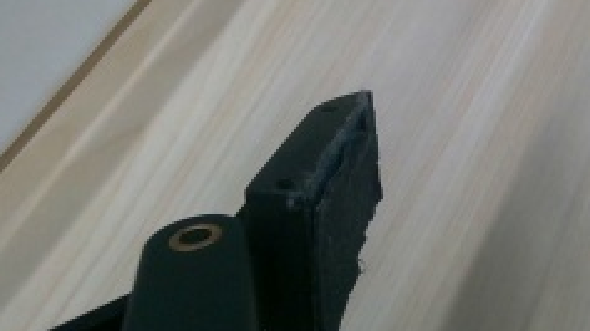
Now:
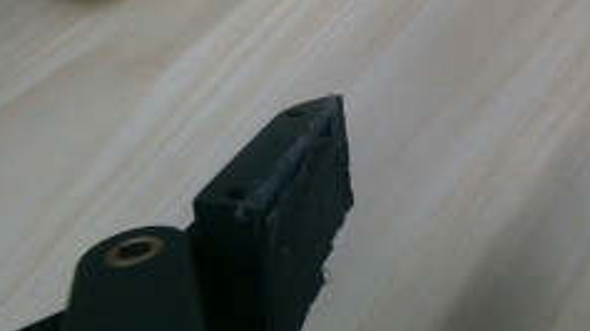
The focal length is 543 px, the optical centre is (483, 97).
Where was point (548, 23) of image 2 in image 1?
[380, 247]
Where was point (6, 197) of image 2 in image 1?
out of view
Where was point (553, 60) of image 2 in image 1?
[388, 297]
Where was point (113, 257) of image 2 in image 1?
on the gripper
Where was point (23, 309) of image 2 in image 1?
out of view
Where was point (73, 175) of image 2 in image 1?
out of view
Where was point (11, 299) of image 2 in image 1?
out of view
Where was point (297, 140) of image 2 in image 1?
on the gripper
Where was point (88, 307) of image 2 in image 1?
on the gripper
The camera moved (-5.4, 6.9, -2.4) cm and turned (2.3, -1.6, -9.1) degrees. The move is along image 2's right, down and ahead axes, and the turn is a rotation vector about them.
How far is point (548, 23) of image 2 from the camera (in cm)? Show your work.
Match in image 1: (380, 247)
Lens distortion: small
Corrected for the turn = (380, 247) rotated by (-2.3, 1.6, 9.1) degrees = (370, 253)
Disparity in y = 253 - 23 = 230 px
Pixels from centre = 253 - 97 = 156 px
Depth = (focal length * move down - pixels from centre * move ahead) / disparity = (543 * 6.9 - 156 * (-2.4)) / 230 = (3746.7 - (-374.4)) / 230 = 4121.1 / 230 = 17.9 cm
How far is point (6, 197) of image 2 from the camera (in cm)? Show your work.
Match in image 1: out of view, so can't triangulate
Estimated depth ≈ 14.2 cm
